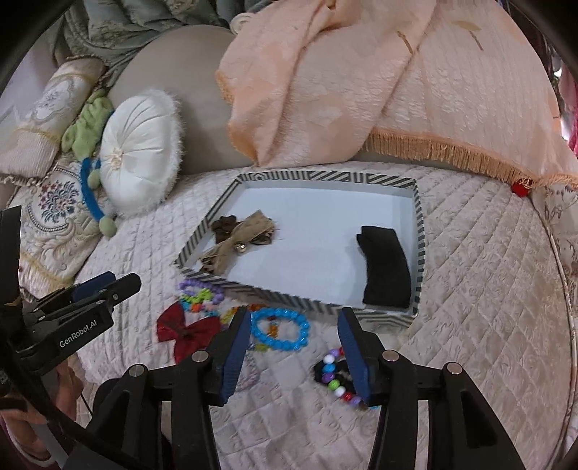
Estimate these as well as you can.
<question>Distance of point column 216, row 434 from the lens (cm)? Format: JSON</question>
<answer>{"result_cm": 17.6}</answer>
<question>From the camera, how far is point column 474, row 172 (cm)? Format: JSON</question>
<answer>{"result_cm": 32.9}</answer>
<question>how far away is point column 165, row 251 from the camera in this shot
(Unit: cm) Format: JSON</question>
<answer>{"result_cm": 39.5}</answer>
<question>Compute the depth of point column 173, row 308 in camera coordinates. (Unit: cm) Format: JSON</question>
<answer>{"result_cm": 28.2}</answer>
